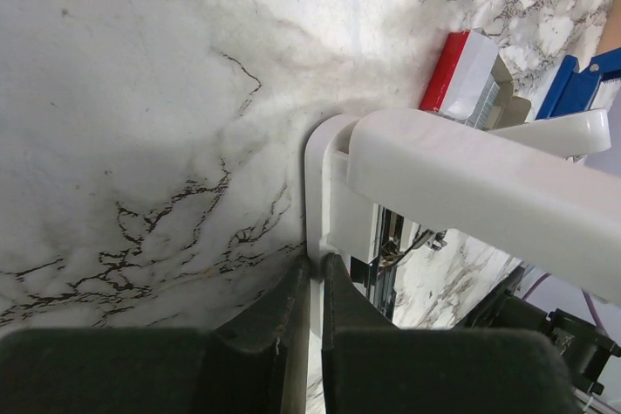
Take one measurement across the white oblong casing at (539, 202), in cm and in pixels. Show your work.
Actual size: about 2.8 cm
Edge pixels: (517, 255), (558, 158)
Size in the image = sqrt((558 - 517)^2 + (255 - 158)^2) = 105 px
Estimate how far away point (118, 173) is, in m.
0.09
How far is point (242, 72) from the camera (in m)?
0.10
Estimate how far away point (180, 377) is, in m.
0.03
